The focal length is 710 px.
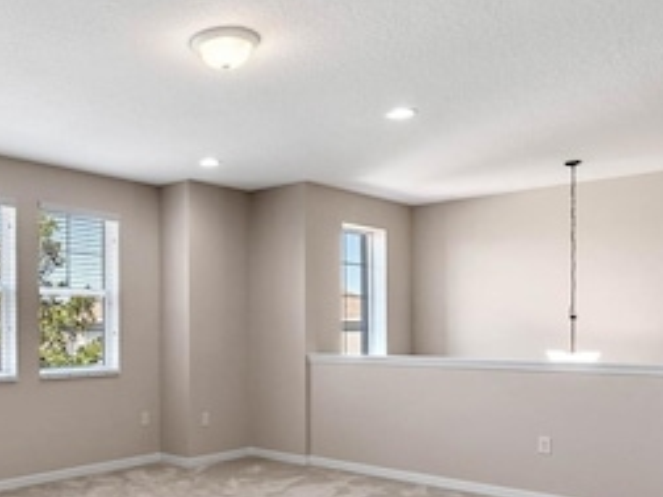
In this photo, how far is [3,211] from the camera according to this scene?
515cm

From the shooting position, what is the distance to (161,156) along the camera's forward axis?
217 inches

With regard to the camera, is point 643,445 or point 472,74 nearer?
point 472,74

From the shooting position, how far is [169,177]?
6254 millimetres

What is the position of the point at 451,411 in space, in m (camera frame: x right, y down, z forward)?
(0.87, 1.31, 5.86)

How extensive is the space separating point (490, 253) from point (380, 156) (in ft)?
8.30

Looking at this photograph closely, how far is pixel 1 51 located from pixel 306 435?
443cm

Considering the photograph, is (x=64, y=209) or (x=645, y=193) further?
(x=645, y=193)

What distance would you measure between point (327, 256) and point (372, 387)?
1.43 m

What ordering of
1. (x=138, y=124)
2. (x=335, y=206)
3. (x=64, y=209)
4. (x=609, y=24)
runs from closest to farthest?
(x=609, y=24) → (x=138, y=124) → (x=64, y=209) → (x=335, y=206)

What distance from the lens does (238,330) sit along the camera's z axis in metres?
6.88

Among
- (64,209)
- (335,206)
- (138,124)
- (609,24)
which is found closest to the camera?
(609,24)

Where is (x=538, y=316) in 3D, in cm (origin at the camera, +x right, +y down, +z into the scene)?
(195, 74, 781)

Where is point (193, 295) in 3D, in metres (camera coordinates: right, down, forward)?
(-1.29, 0.44, 6.36)

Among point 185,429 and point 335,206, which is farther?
point 335,206

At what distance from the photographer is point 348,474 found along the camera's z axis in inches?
240

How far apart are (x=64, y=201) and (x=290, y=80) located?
2.51 meters

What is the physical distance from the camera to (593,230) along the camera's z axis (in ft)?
24.7

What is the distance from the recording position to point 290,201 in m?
6.87

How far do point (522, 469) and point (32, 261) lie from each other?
401 centimetres

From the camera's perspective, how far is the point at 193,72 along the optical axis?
3.80 meters

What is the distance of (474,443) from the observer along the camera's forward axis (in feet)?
18.8

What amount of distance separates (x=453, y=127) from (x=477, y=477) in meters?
2.60
